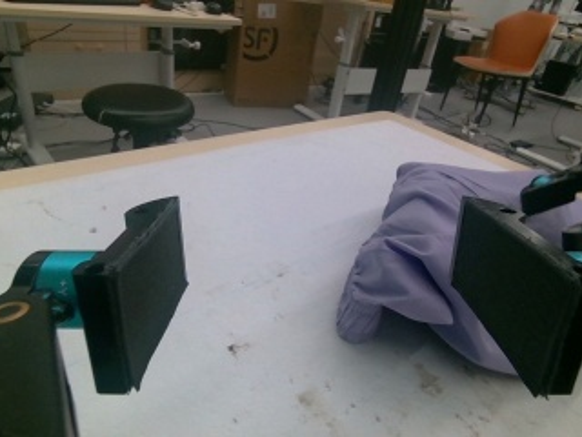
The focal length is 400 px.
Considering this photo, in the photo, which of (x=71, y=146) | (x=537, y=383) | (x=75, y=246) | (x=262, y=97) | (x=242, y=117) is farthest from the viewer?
(x=262, y=97)

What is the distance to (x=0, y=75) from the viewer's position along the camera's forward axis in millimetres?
2223

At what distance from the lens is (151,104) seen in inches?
44.75

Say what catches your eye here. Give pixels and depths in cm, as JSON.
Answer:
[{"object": "rounded hem", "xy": [371, 301], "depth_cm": 22.8}]

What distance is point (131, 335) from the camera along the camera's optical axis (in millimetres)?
73

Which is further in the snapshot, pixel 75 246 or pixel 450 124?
pixel 450 124

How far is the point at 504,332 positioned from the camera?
0.280 ft

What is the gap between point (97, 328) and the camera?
0.230 feet

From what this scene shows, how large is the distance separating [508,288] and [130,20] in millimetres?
1420

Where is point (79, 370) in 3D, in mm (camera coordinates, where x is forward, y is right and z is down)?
(205, -112, 80)

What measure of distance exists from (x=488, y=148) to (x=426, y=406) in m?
2.705

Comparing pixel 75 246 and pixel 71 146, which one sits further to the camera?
pixel 71 146

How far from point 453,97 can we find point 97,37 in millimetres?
2979

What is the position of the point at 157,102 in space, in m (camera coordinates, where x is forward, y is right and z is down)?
(1.153, -0.394, -0.341)

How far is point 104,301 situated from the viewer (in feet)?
0.225

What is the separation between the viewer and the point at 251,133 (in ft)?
1.719

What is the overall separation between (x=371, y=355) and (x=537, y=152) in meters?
2.954

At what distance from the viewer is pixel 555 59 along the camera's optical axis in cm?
363.4
